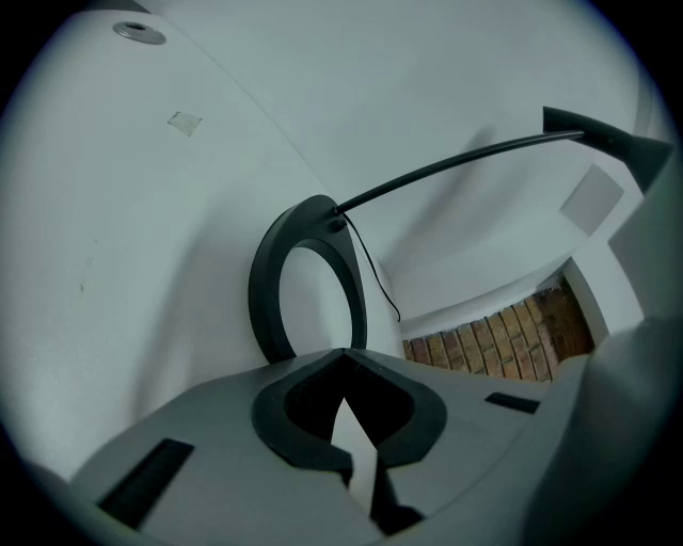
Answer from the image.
| depth at the point at (457,141) (m) | 0.187 |
| the point at (475,269) depth from viewpoint (m) | 0.355 |
| est. distance the point at (465,230) to the point at (404,222) (m) | 0.177 |
